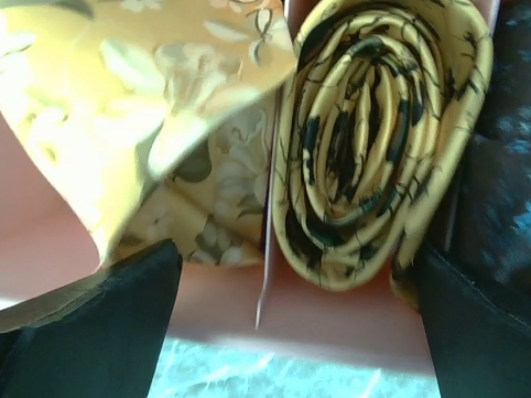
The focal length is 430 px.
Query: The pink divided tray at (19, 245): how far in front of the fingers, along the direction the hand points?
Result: Around 14mm.
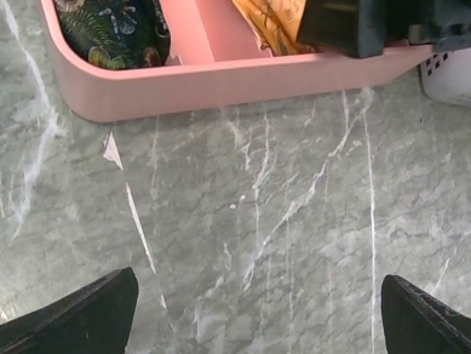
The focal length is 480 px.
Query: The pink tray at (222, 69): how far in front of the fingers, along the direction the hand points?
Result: Around 155mm.
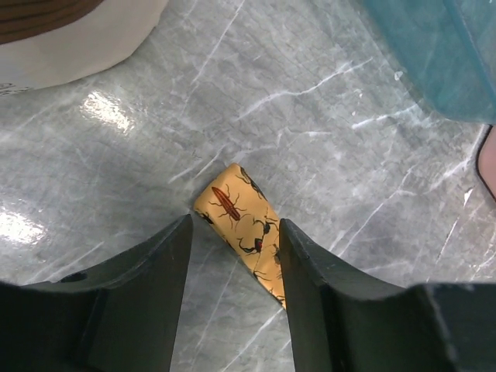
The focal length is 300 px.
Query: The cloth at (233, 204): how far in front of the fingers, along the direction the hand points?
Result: Around 21mm.
